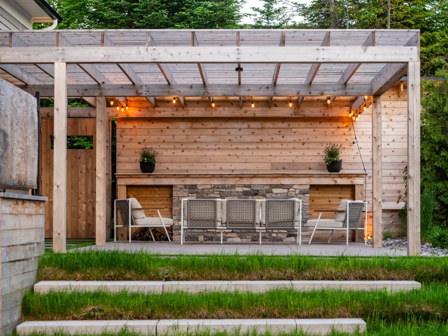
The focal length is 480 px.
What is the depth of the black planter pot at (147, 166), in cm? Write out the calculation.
Edge pixels: (140, 166), (155, 166)
Actual span ≈ 29.9 cm
Span in the image = 155 − 140 = 15 px
Distance = focal length × actual span / span in the image = 480 × 29.9 / 15 = 956.8 cm
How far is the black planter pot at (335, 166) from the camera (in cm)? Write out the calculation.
Edge pixels: (326, 166), (341, 166)
Actual span ≈ 30.6 cm
Span in the image = 341 − 326 = 15 px
Distance = focal length × actual span / span in the image = 480 × 30.6 / 15 = 979.2 cm
